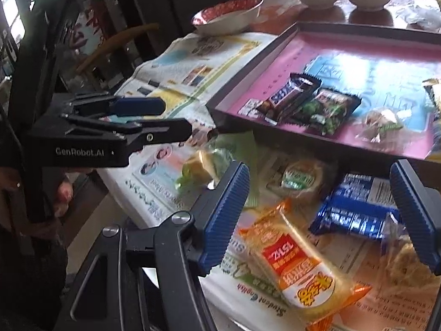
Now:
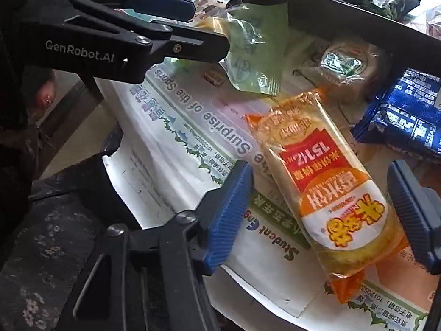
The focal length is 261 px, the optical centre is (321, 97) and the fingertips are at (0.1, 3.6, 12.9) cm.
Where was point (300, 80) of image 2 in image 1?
[272, 193]
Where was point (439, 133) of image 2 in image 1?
[371, 221]
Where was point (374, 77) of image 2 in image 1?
[321, 186]
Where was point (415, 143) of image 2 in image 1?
[352, 233]
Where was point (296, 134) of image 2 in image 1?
[271, 239]
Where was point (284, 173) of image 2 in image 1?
[267, 265]
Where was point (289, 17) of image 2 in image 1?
[257, 139]
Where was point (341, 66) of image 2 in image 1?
[296, 183]
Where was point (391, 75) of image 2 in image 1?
[337, 179]
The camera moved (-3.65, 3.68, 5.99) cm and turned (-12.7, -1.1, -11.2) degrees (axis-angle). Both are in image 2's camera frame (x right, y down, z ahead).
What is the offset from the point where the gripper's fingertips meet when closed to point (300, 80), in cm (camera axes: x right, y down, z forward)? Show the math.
In image 1: (272, 193)
Lens distortion: too large to triangulate
Estimated depth: about 17.7 cm
Right of the camera = (x - centre x) * depth / focal length = (300 - 321) * 17.7 / 261 = -1.4 cm
Down from the camera = (y - centre y) * depth / focal length = (80 - 97) * 17.7 / 261 = -1.2 cm
From the fingertips = (right, down, depth) - fingertips = (-1.4, -1.2, 17.7) - (0.1, 3.6, 12.9) = (-1.5, -4.8, 4.8) cm
Between the fingers? no
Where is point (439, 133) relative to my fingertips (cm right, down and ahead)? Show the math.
In image 1: (371, 221)
Lens distortion: too large to triangulate
Estimated depth: about 12.4 cm
Right of the camera: about 6.1 cm
Down from the camera: about 1.8 cm
From the fingertips = (right, down, depth) - fingertips = (6.1, 1.8, 12.4) - (0.1, 3.6, 12.9) = (6.0, -1.8, -0.5) cm
Between the fingers? no
